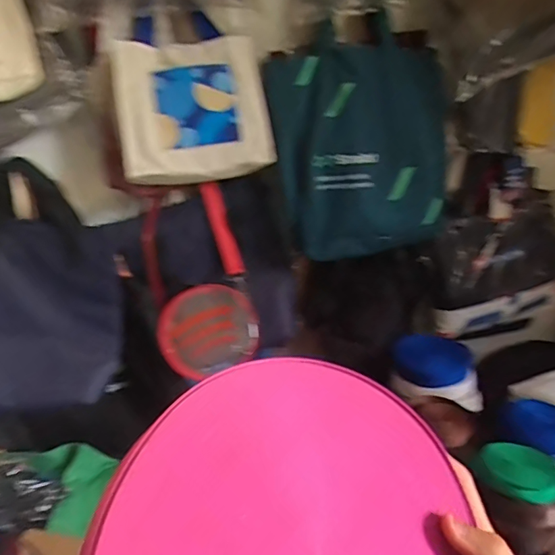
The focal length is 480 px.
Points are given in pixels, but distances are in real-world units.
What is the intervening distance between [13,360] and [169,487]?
34.21 inches

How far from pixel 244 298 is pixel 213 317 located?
8.1cm

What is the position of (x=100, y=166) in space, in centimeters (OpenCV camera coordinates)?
(-36.4, -22.9, 99.8)

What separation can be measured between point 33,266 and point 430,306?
937mm

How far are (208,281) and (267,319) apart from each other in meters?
0.190

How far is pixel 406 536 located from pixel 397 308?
93.7cm

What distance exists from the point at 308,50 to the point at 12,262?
0.733m

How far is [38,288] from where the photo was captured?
3.334 ft

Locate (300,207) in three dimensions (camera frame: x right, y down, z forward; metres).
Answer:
(0.050, -0.149, 1.029)

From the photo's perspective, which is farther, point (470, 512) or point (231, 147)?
point (231, 147)

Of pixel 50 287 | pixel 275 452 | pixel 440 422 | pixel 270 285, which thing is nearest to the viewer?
pixel 275 452

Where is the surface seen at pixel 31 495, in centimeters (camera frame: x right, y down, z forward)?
(-55.1, 48.9, 108.3)

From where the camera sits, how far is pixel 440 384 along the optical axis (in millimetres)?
1063

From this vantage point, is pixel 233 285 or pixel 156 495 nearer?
pixel 156 495

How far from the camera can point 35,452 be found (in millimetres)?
1179

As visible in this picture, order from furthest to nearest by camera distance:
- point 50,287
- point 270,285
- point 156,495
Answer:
point 270,285 > point 50,287 > point 156,495

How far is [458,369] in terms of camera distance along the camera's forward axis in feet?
3.486

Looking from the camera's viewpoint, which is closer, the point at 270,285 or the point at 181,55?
the point at 181,55

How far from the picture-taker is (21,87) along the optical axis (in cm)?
84.8

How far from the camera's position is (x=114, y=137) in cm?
92.7

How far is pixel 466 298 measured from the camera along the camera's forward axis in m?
1.260

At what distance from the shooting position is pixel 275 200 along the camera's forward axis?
1.049m

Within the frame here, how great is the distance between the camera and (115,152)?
0.948 m
